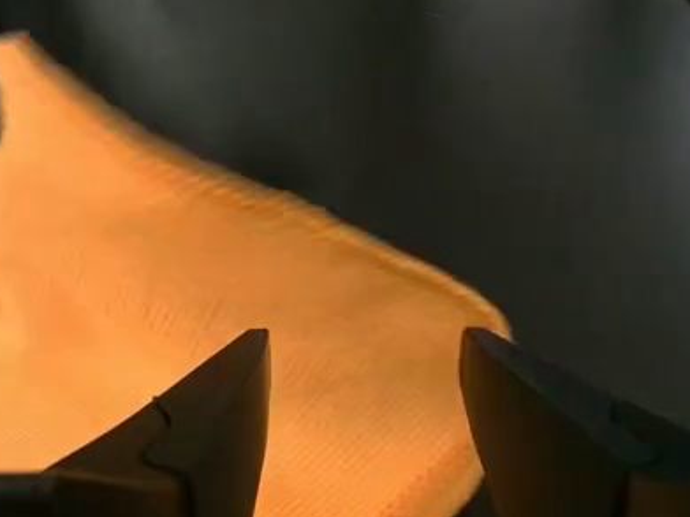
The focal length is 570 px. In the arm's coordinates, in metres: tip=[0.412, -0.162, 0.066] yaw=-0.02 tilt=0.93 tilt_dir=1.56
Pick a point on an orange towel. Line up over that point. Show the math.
Orange towel: pixel (154, 291)
Where the gripper would land: (355, 440)
Offset right in the picture ≈ -0.062 m
Offset up in the picture ≈ 0.046 m
Picture right, in the arm's axes = (cos(yaw), sin(yaw)) = (cos(-0.02), sin(-0.02)) = (1.000, -0.020)
Picture up, in the arm's axes = (-sin(yaw), cos(yaw)) = (0.020, 1.000)
Move = offset right × picture right + offset up × picture up = -0.062 × (1.000, -0.020) + 0.046 × (0.020, 1.000) = (-0.061, 0.047) m
Goal = tip + move = (0.412, -0.162) + (-0.061, 0.047) = (0.351, -0.115) m
Distance to move = √((-0.061)² + 0.047²) = 0.077 m
Lined up to begin with (within 0.02 m)? 0.077 ≥ 0.02, so no
